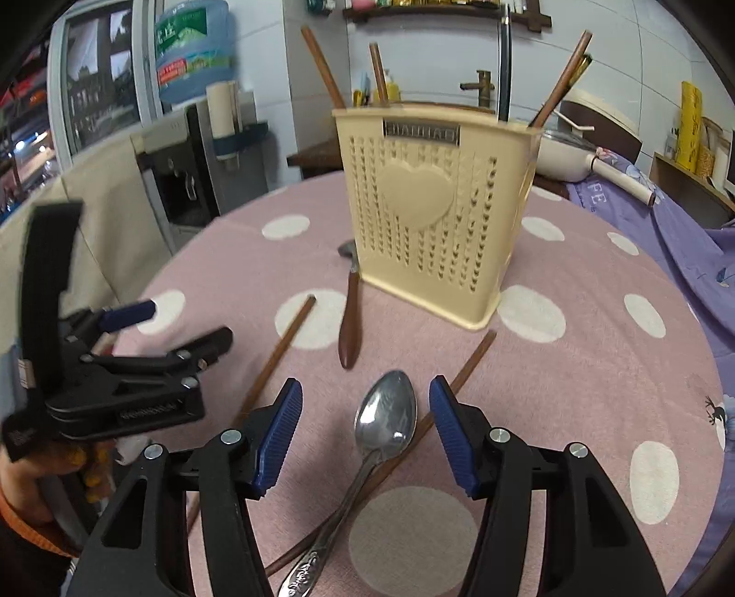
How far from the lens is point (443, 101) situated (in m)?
0.835

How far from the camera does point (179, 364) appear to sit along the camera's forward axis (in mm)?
116

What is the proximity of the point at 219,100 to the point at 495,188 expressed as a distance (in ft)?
2.580

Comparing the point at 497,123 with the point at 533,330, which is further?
the point at 533,330

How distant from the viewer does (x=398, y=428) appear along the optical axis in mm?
147

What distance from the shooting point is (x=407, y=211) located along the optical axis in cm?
18.8

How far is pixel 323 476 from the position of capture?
0.466 feet

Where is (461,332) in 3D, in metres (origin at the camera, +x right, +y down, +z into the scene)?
(0.076, 0.018, 0.217)

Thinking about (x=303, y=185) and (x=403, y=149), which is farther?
(x=303, y=185)

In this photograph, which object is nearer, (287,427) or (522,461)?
(522,461)

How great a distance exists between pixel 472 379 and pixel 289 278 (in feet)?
0.653

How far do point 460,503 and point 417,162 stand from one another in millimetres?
204

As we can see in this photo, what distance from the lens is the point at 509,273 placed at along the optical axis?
0.268 m

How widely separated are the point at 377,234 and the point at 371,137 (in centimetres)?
8.2

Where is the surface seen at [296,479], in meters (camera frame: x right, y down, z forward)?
(-0.042, 0.100, 0.140)

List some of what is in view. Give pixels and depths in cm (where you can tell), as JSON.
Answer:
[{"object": "brown chopstick", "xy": [464, 374], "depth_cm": 18.5}, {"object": "steel spoon", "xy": [387, 413], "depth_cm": 14.9}, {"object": "purple flowered cloth", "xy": [680, 239]}]

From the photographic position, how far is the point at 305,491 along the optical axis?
0.443 ft

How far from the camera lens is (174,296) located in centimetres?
27.6
